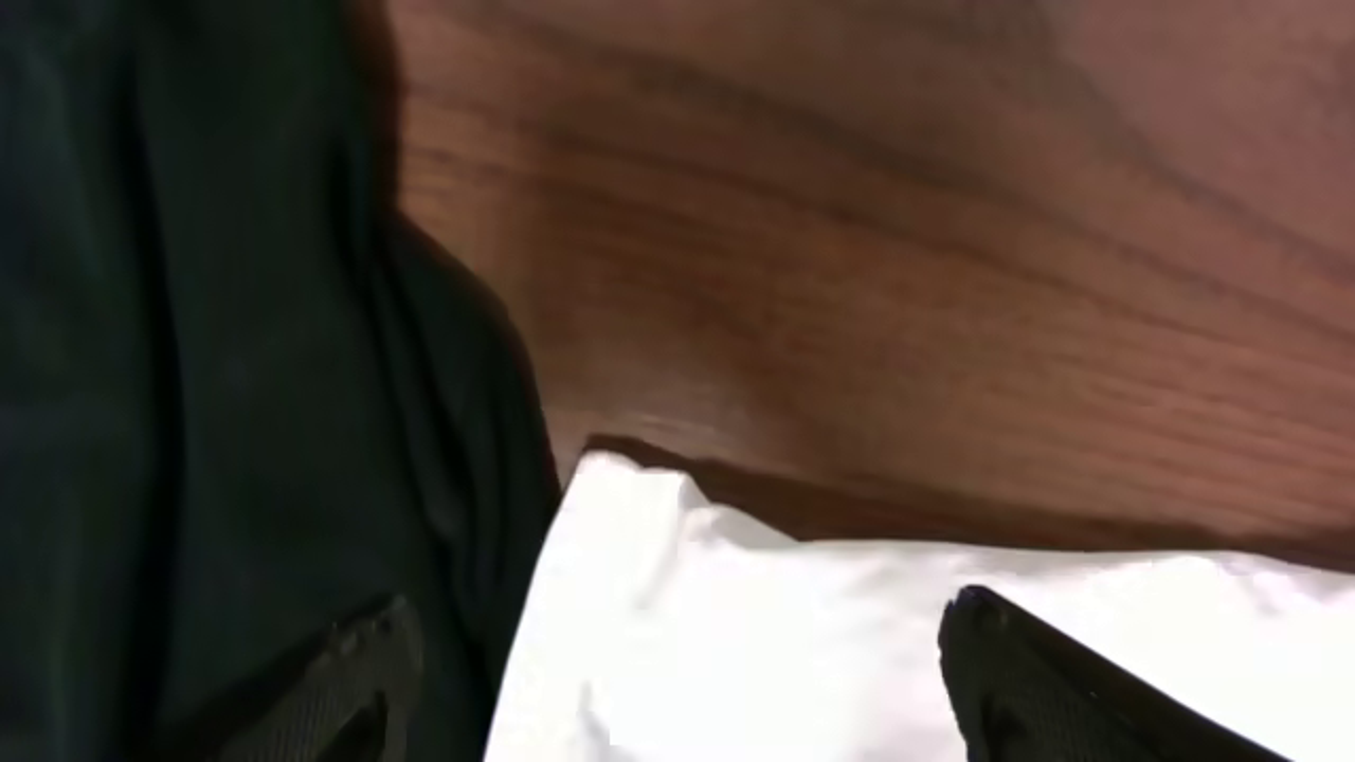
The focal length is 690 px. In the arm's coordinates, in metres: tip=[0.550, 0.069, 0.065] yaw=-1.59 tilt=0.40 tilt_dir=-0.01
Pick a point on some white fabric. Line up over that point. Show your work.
White fabric: pixel (727, 642)
Where the gripper would land: (678, 507)
Error right in the image ≈ 0.012 m
Error up in the image ≈ -0.034 m
Image right, in the arm's axes = (cos(yaw), sin(yaw)) = (cos(-1.59), sin(-1.59)) = (-0.019, -1.000)
Image up, in the arm's axes = (-sin(yaw), cos(yaw)) = (1.000, -0.019)
Move = error right * image right + error up * image up = 0.012 * (-0.019, -1.000) + (-0.034) * (1.000, -0.019) = (-0.034, -0.011) m
Goal = tip + move = (0.550, 0.069) + (-0.034, -0.011) = (0.516, 0.058) m
Distance to move = sqrt((-0.034)^2 + (-0.011)^2) = 0.036 m
Lined up to begin with (within 0.02 m)? 0.036 >= 0.02, so no
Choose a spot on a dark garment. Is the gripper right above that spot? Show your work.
Dark garment: pixel (276, 466)
Where the gripper would land: (678, 507)
Error right in the image ≈ -0.092 m
Error up in the image ≈ 0.010 m
Image right, in the arm's axes = (cos(yaw), sin(yaw)) = (cos(-1.59), sin(-1.59)) = (-0.019, -1.000)
Image up, in the arm's axes = (-sin(yaw), cos(yaw)) = (1.000, -0.019)
Move = error right * image right + error up * image up = -0.092 * (-0.019, -1.000) + 0.010 * (1.000, -0.019) = (0.012, 0.092) m
Goal = tip + move = (0.550, 0.069) + (0.012, 0.092) = (0.562, 0.161) m
Distance to move = sqrt(0.012^2 + 0.092^2) = 0.093 m
Lined up (within 0.02 m)? 0.093 >= 0.02, so no
